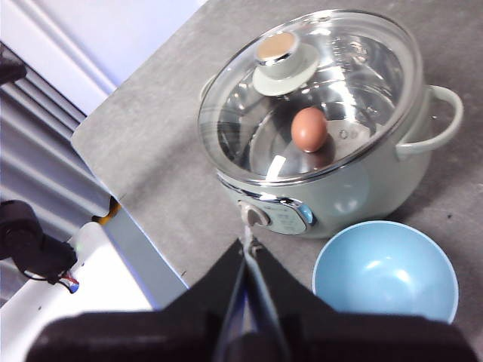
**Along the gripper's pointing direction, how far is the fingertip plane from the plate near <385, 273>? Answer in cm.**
16.9 cm along the approach axis.

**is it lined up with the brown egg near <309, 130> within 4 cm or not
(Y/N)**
N

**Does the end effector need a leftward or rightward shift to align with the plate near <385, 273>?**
Easy: right.

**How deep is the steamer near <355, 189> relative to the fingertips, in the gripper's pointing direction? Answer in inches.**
About 6.6 in.

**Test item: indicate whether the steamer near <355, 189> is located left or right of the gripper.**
Right.

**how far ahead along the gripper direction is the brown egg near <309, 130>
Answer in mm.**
260 mm ahead.

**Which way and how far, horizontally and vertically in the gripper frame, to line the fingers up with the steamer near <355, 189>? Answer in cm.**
It's 9.8 cm to the right and 4.7 cm down.

